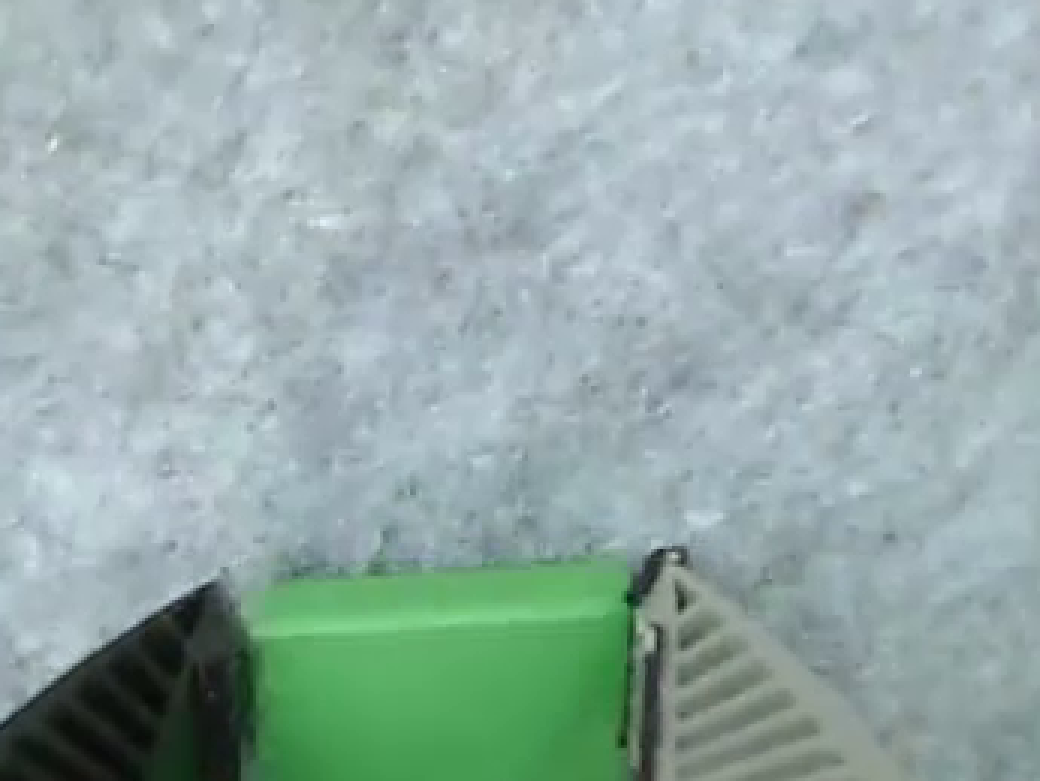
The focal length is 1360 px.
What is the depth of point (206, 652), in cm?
11.5
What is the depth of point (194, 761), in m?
0.115
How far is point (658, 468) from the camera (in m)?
0.123
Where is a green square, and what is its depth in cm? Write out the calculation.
Pixel: (441, 767)
Endpoints: (255, 764), (616, 744)
Apparent span = √((616 − 255)² + (764 − 744)²) = 362 px
Physical span ≈ 3.3 cm
Depth = focal length × physical span ÷ apparent span = 1360 × 3.3 ÷ 362 = 12.4 cm
